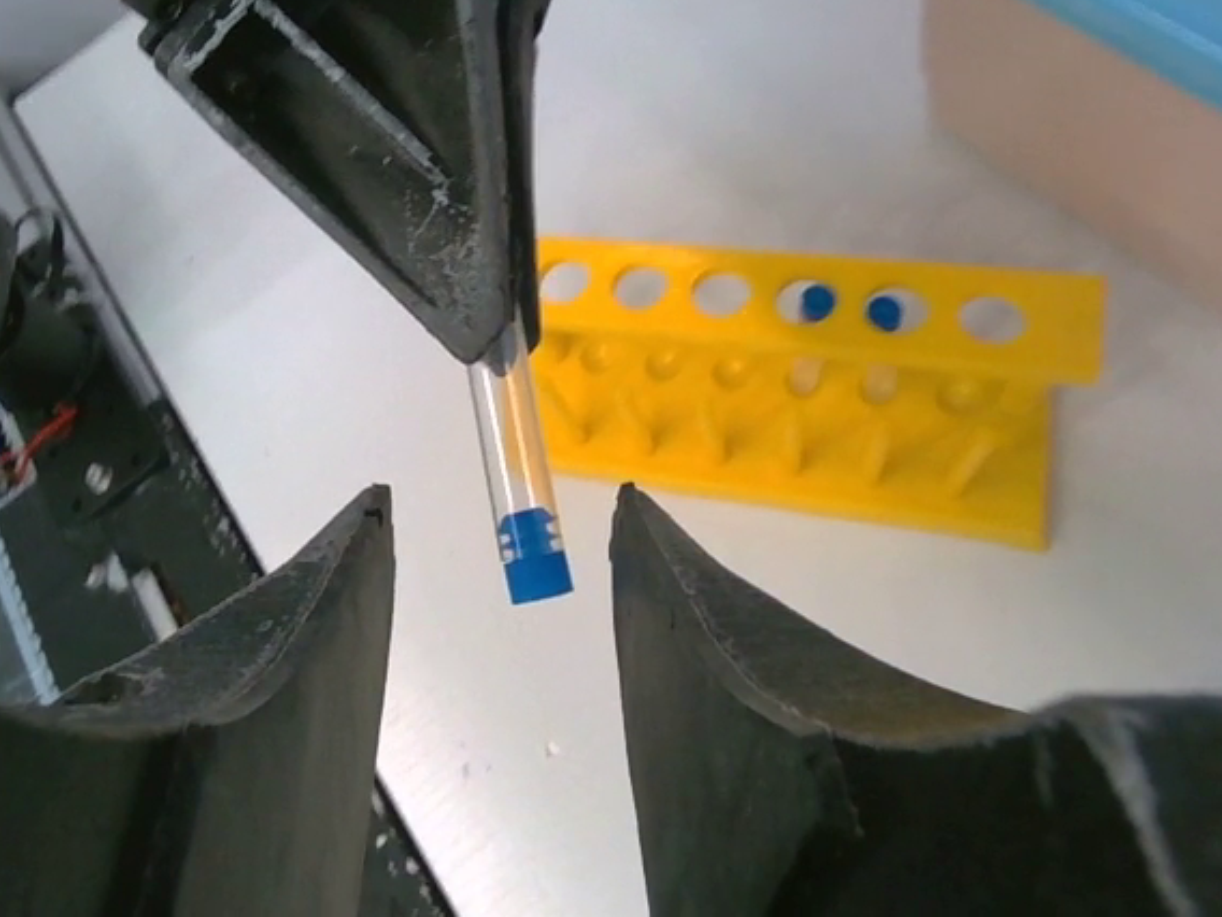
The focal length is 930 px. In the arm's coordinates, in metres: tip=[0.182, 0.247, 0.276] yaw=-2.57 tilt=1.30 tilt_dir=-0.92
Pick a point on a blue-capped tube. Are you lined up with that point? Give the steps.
Blue-capped tube: at (528, 528)
Where the gripper would land if lowered straight down: (548, 546)
Offset right in the image ≈ -0.003 m
Offset up in the image ≈ 0.003 m
Image right, in the arm's axes = (cos(yaw), sin(yaw)) = (cos(-2.57), sin(-2.57)) = (-0.841, -0.541)
Image up, in the arm's axes = (-sin(yaw), cos(yaw)) = (0.541, -0.841)
Move = offset right × image right + offset up × image up = -0.003 × (-0.841, -0.541) + 0.003 × (0.541, -0.841) = (0.004, -0.001) m
Target = tip + move = (0.182, 0.247) + (0.004, -0.001) = (0.186, 0.246) m
Distance to move = √(0.004² + (-0.001)²) = 0.004 m
Lined up (within 0.02 m)? 0.004 < 0.02, so yes
